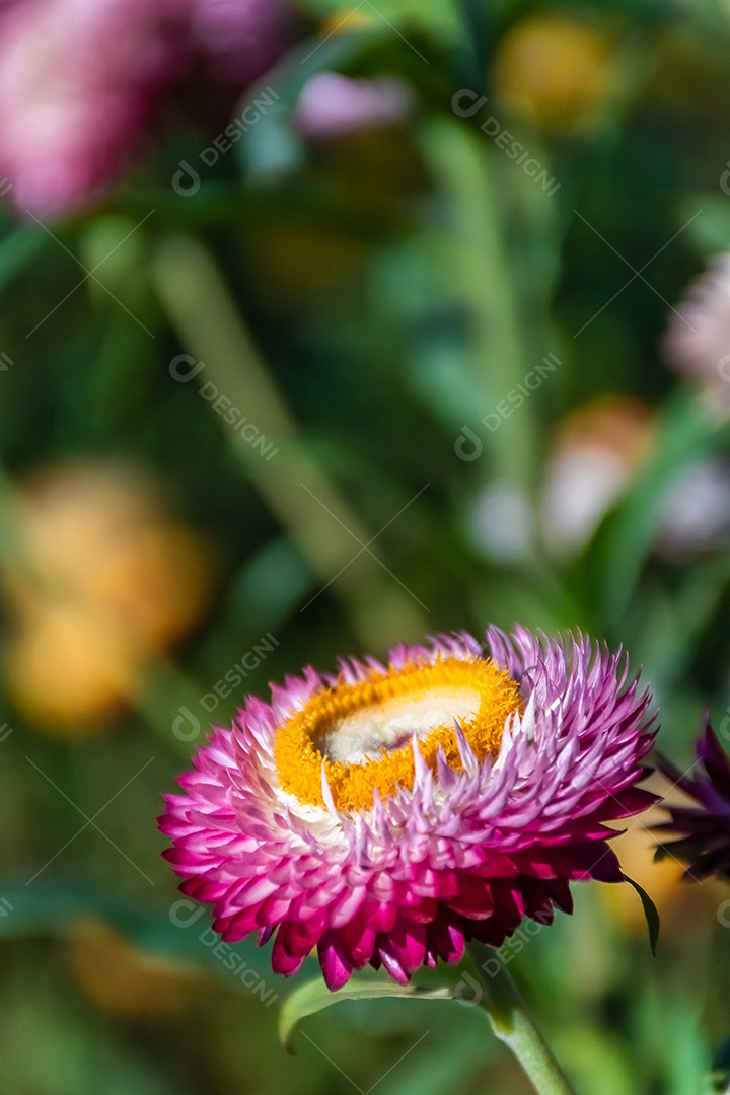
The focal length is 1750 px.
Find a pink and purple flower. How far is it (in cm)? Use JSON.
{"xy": [415, 798], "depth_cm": 15.9}
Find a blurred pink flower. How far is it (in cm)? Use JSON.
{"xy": [350, 104], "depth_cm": 31.0}
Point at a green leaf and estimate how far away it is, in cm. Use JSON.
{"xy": [356, 991], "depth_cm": 16.1}
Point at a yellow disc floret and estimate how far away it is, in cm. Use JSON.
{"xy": [389, 729], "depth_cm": 18.2}
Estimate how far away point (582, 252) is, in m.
0.388
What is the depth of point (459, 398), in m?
0.308
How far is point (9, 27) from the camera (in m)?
0.301
